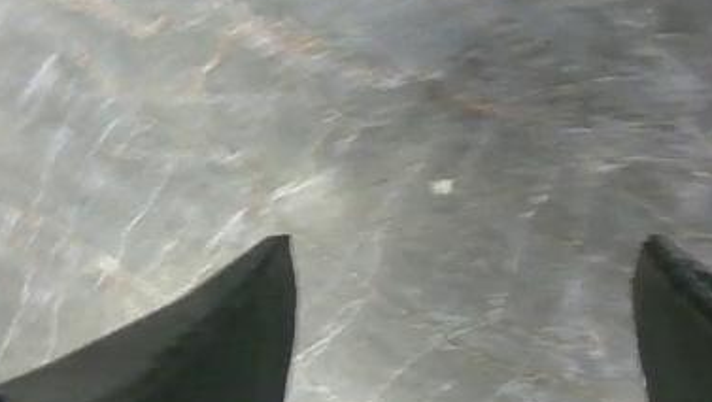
Between the point at (23, 323) and the point at (53, 99), the lens is nearest to the point at (53, 99).
The camera is separated from the point at (329, 257) by 18 cm.
The distance separating the point at (23, 323) and the point at (199, 53) is roughly 8 cm.
The camera is separated from the point at (595, 285) by 18 cm.
The estimated distance from the point at (329, 257) to the point at (201, 85) is 5 cm.
